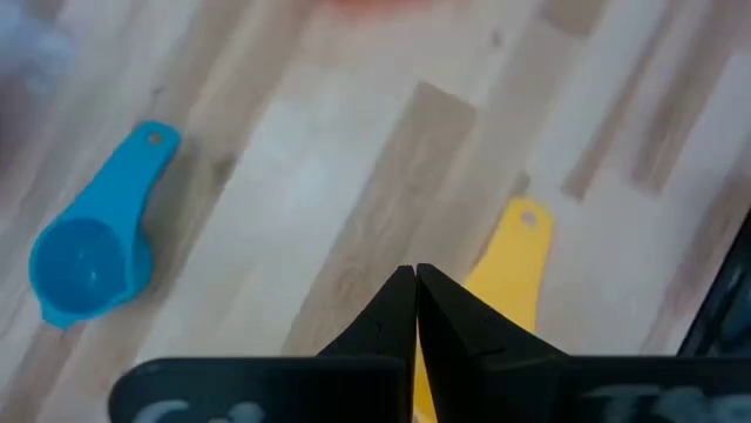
The distance from the fingertips to the blue cup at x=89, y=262 is twenty-six centimetres.
